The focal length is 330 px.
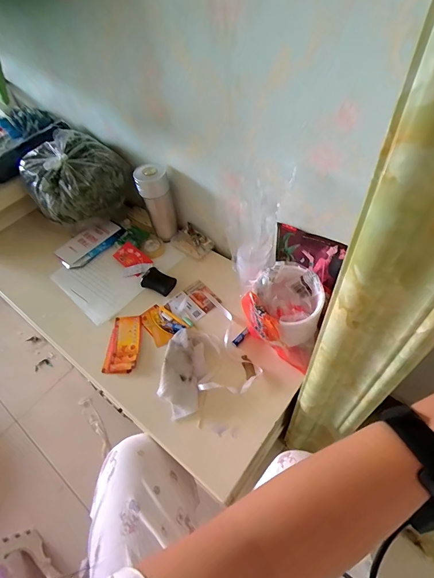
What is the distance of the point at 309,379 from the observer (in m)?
0.492

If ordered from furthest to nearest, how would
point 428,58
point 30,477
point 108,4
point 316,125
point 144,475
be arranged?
point 30,477
point 108,4
point 144,475
point 316,125
point 428,58

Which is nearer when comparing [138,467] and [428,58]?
[428,58]

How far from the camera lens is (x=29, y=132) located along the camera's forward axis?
87.5 cm

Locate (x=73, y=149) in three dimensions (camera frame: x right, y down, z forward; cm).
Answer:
(-33.4, -32.6, 76.8)

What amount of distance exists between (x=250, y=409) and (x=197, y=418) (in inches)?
3.74

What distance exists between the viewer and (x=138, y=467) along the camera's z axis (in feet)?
1.737

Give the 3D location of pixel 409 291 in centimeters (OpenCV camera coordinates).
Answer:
(16.3, 0.2, 27.9)

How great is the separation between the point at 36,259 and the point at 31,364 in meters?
0.324

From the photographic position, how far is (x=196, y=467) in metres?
0.569

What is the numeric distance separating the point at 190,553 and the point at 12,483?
83.9 centimetres

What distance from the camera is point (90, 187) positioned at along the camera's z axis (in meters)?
0.732

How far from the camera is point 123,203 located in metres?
0.808

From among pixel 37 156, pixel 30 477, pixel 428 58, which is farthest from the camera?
pixel 30 477

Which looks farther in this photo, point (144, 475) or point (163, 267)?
point (163, 267)

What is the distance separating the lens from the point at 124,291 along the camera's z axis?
0.764m

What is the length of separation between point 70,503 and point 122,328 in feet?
1.601

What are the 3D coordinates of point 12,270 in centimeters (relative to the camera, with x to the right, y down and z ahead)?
(-59.2, -5.4, 95.3)

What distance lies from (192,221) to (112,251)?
212mm

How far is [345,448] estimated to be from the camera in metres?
0.247

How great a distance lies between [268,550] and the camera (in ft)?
0.714

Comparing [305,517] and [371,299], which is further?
[371,299]

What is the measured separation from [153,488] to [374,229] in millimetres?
502
